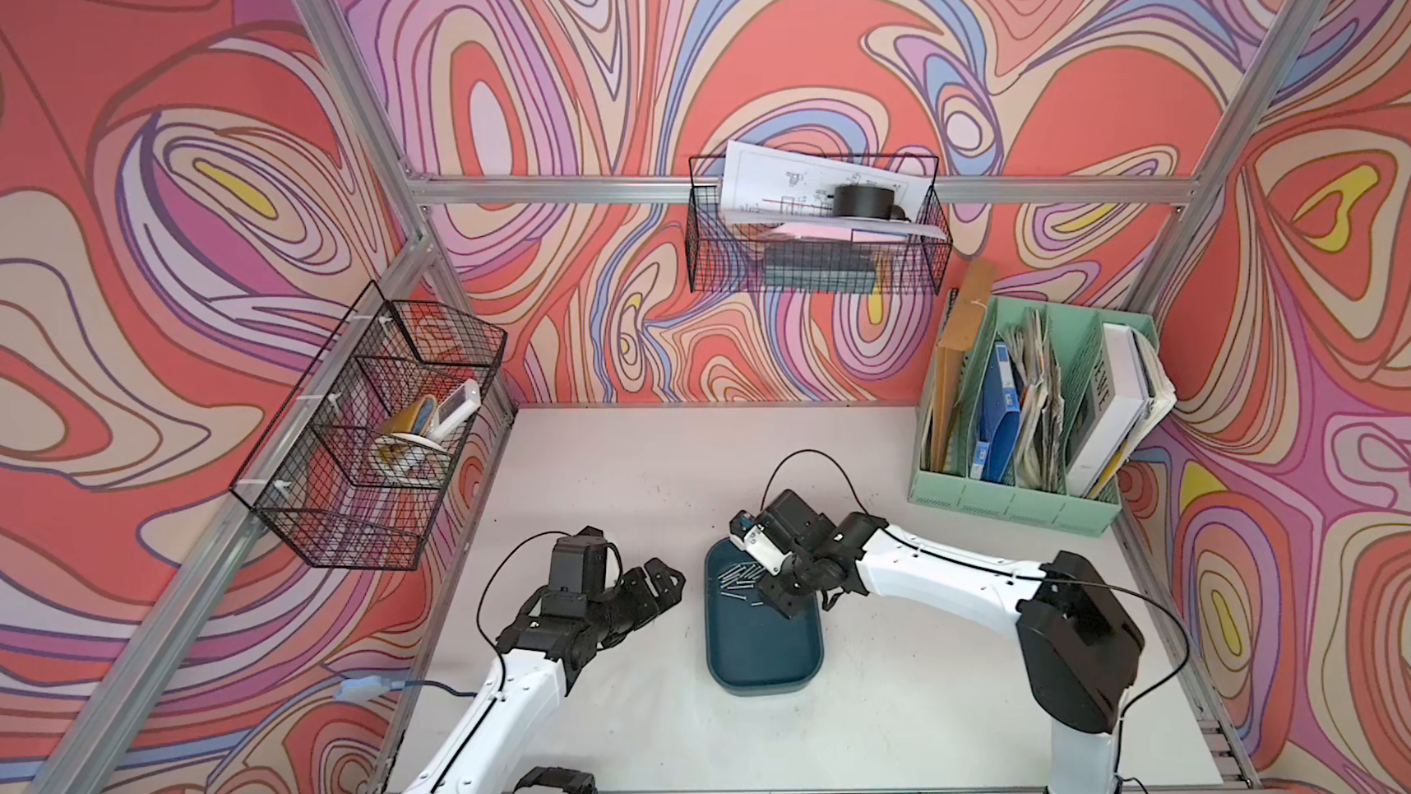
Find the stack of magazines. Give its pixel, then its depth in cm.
(1040, 466), 101.8 cm
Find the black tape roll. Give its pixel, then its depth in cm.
(867, 201), 83.4 cm
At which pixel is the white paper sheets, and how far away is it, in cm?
(761, 185), 87.4 cm
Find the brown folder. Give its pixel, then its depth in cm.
(967, 316), 87.9 cm
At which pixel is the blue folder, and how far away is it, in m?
(990, 457), 0.998 m
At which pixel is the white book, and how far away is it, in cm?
(1133, 387), 88.4 cm
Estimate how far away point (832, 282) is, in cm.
84.5
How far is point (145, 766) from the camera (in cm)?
54.5
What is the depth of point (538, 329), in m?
1.123
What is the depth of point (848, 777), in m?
0.809
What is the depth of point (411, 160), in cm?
88.6
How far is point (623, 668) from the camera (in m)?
0.890
